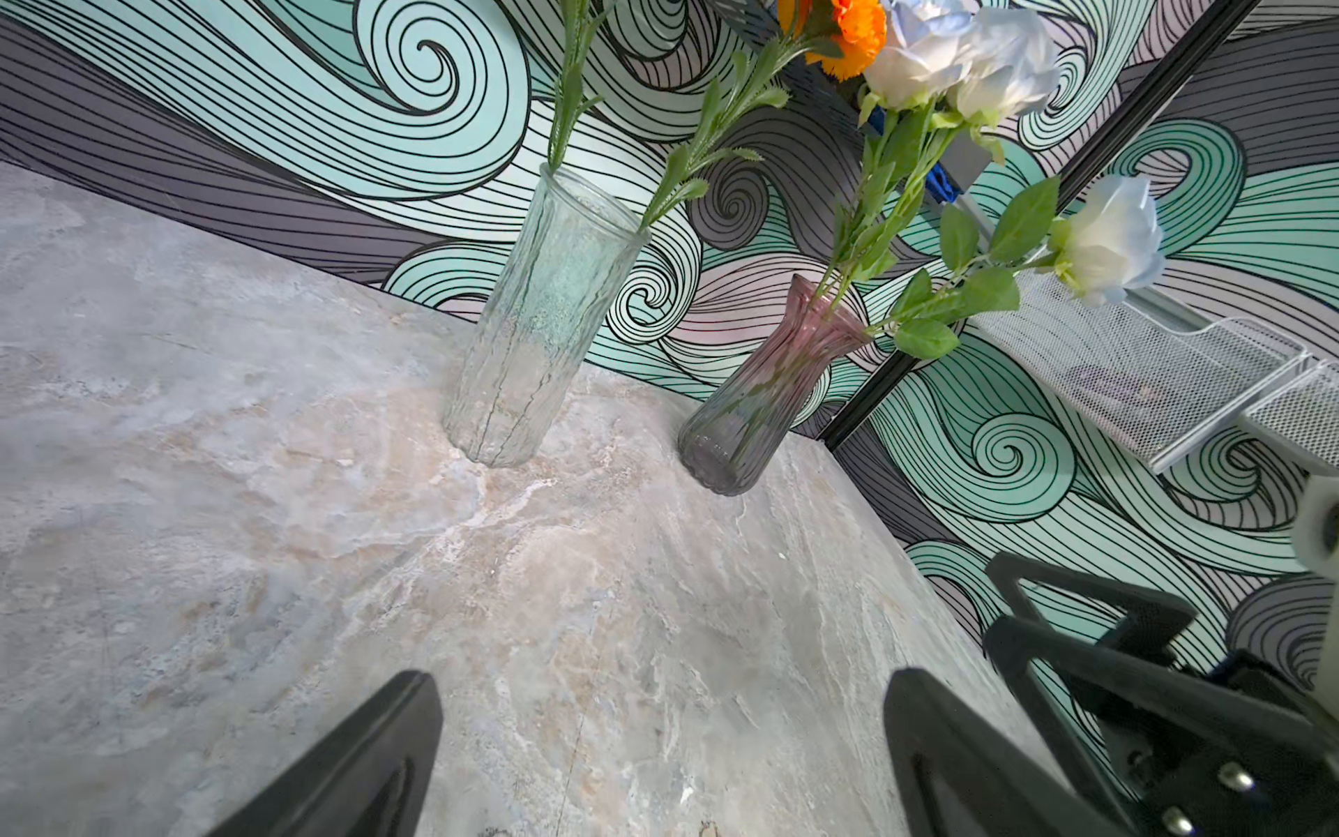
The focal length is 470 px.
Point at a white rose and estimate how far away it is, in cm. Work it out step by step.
Location: (1109, 242)
Edges: (1092, 186), (1121, 298)
Size in pixels = √((1121 - 1092)² + (298 - 186)²) = 116 px
Physical size ≈ 7.9 cm
Distance = focal length · physical size / size in pixels = 470 · 7.9 / 116 = 32.0 cm
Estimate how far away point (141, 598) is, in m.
0.205
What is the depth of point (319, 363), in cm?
34.9
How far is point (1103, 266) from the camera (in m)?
0.339
